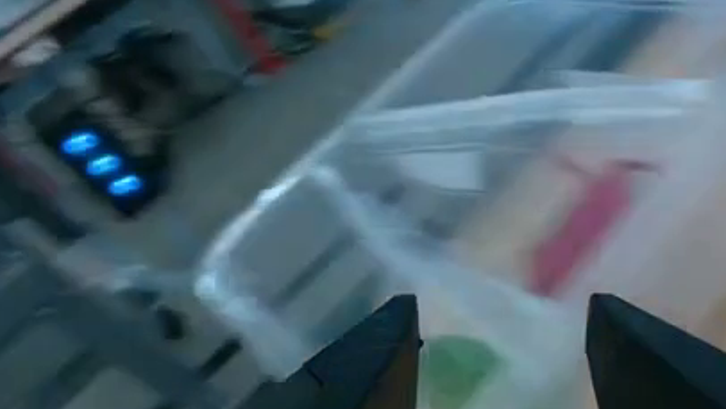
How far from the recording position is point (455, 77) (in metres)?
0.378

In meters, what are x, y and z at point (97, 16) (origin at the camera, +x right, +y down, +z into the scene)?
(-1.472, -1.049, 3.460)

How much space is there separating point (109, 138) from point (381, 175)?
93.55 inches

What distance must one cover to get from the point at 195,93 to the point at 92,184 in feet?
2.958

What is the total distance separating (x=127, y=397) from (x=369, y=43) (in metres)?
1.788

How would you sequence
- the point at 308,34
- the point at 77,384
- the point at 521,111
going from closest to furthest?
the point at 521,111 → the point at 77,384 → the point at 308,34

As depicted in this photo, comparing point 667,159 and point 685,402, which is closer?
point 685,402

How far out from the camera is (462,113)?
0.309 meters

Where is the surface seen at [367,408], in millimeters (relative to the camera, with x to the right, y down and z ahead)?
(1, 24, 66)

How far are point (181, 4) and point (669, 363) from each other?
350.1 centimetres

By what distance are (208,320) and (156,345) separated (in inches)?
21.81

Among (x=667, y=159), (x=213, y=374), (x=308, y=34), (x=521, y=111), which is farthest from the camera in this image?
(x=308, y=34)

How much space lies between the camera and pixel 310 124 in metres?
2.355

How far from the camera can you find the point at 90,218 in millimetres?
2546

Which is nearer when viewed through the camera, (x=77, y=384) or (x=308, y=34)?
(x=77, y=384)

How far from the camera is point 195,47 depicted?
3.652 m

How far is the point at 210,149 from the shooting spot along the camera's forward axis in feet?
8.550

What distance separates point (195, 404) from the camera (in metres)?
1.247

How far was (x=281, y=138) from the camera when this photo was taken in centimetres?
237.2

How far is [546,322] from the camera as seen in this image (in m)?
0.200

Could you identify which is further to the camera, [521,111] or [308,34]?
[308,34]

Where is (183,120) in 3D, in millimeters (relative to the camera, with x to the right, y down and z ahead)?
(-876, -413, 2998)

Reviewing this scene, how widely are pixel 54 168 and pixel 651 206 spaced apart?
2.517 m
